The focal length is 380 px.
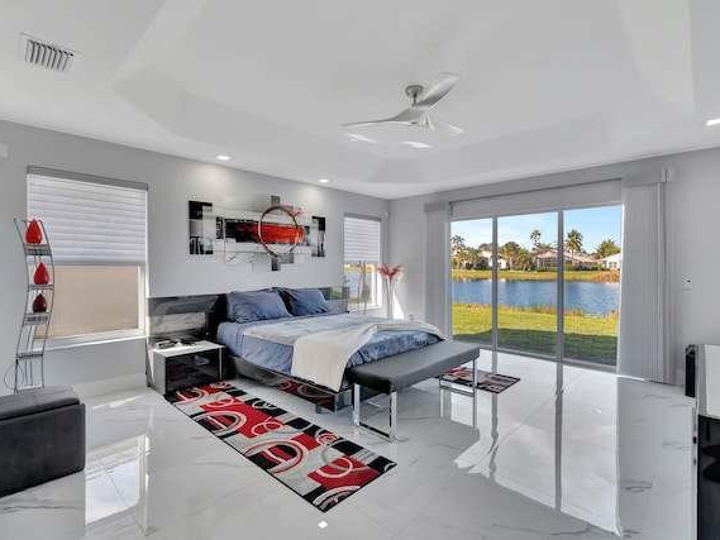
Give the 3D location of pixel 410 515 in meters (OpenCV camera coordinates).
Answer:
(0.27, 1.31, 2.05)

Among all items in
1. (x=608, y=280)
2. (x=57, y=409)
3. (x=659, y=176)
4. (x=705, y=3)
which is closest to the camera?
(x=705, y=3)

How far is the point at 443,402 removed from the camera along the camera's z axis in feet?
12.0

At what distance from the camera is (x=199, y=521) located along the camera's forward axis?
1.99 m

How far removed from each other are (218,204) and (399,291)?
3523mm

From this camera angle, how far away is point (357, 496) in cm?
221

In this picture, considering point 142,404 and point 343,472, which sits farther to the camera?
point 142,404

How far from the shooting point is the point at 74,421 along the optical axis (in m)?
2.39

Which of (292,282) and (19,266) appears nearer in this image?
(19,266)

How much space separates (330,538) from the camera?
1892mm

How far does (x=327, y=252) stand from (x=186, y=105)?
298 cm

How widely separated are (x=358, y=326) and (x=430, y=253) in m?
2.82

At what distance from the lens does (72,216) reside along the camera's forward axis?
3.64 metres

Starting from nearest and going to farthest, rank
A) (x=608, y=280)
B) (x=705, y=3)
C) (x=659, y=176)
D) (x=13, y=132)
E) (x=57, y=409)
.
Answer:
1. (x=705, y=3)
2. (x=57, y=409)
3. (x=13, y=132)
4. (x=659, y=176)
5. (x=608, y=280)

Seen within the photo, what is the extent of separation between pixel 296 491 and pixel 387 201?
5542 millimetres

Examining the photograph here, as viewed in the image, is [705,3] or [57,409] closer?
[705,3]

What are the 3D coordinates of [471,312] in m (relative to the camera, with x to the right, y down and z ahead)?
(1.80, 0.70, 6.22)

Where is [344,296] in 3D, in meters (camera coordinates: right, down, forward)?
(-0.25, 0.43, 6.28)

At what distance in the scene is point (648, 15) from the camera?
2.12 meters

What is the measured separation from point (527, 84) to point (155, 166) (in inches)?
148

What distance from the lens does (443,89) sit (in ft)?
8.67

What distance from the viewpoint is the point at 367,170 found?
17.6 feet

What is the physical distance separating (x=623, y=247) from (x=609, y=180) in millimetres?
854
